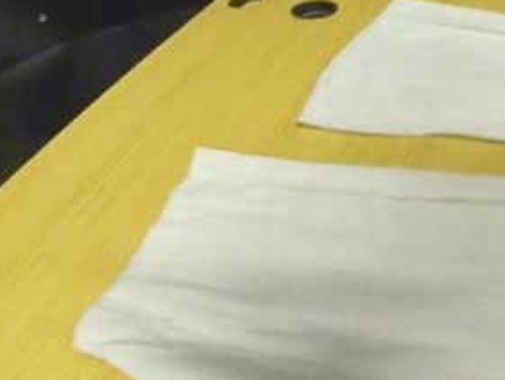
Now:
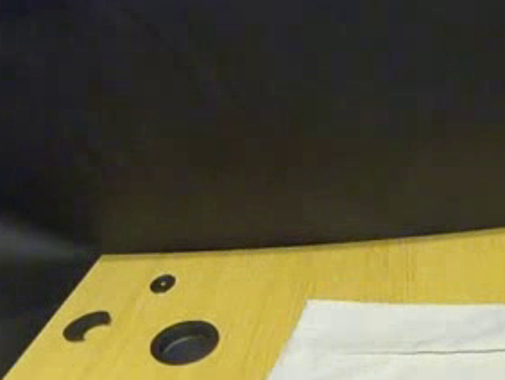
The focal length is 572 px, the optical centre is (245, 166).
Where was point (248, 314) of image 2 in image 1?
[357, 1]
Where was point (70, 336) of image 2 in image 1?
[232, 5]
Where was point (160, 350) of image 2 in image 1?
[296, 12]
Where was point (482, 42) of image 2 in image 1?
out of view
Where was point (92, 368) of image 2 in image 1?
[249, 23]
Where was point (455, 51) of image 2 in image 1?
out of view
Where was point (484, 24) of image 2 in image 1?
out of view
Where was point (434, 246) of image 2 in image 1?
out of view
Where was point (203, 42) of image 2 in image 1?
out of view
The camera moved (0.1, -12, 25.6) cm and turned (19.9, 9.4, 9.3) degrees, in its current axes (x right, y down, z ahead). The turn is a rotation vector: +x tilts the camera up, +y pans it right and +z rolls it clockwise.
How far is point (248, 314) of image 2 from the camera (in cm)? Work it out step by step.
In image 1: (357, 1)
Lens distortion: too large to triangulate
Depth ≈ 41.6 cm
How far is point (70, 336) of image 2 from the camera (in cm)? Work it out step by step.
In image 1: (232, 5)
Lens distortion: too large to triangulate
Depth ≈ 42.5 cm
